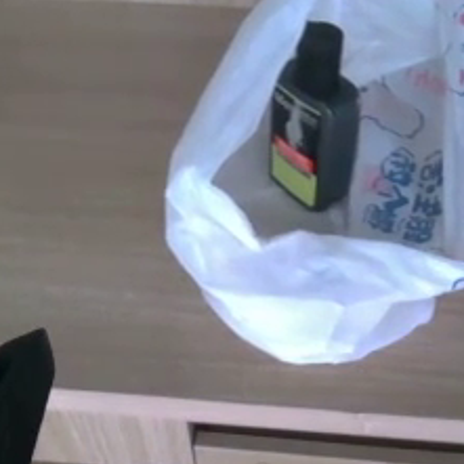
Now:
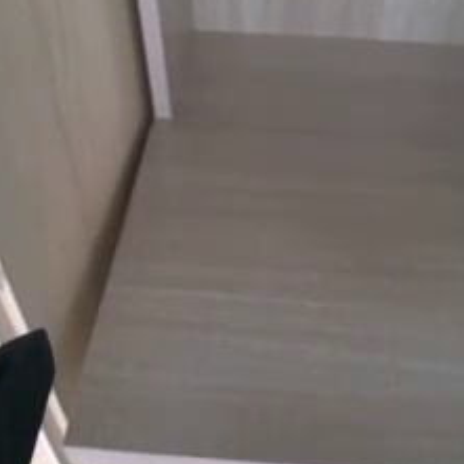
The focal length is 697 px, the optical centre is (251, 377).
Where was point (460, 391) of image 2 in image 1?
[94, 312]
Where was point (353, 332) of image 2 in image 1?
[12, 262]
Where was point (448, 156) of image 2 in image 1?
[163, 106]
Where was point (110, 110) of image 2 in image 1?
out of view
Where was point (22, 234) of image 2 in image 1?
out of view
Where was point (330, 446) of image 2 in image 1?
out of view
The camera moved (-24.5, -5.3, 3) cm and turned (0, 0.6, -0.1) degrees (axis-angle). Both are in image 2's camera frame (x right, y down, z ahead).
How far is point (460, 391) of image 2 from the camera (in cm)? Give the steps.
Same point in image 1: (94, 312)
Lens distortion: small
Without the rotation = (94, 312) rotated by (0, -0.6, 0.1) degrees = (86, 312)
Parallax in x = 86 - 460 = -374 px
Pixels from centre = 86 - 251 = -165 px
Depth = (focal length * move right - pixels from centre * move ahead) / parallax = (697 * (-24.5) - (-165) * 3) / (-374) = (-17076.5 - (-495)) / (-374) = -16581.5 / (-374) = 44.3 cm
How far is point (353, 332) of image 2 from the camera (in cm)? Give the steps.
Same point in image 1: (12, 262)
Lens distortion: small
Without the rotation = (12, 262) rotated by (0, -0.6, 0.1) degrees = (4, 261)
Parallax in x = 4 - 353 = -349 px
Pixels from centre = 4 - 251 = -247 px
Depth = (focal length * move right - pixels from centre * move ahead) / parallax = (697 * (-24.5) - (-247) * 3) / (-349) = (-17076.5 - (-741)) / (-349) = -16335.5 / (-349) = 46.8 cm
